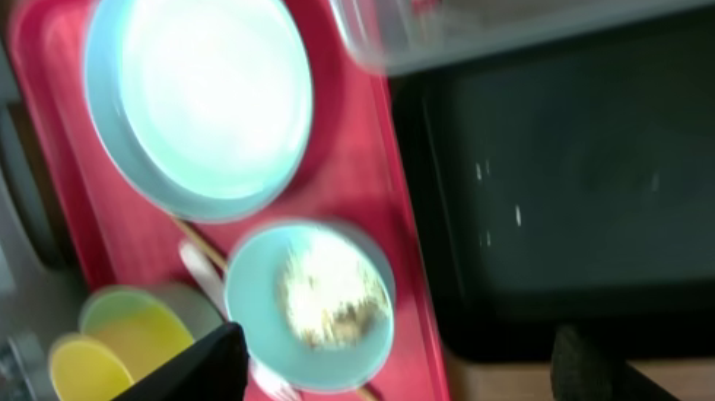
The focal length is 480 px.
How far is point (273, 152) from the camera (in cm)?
33.3
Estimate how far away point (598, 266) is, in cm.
29.2
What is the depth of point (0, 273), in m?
0.369
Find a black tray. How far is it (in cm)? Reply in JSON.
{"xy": [638, 156], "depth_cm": 27.1}
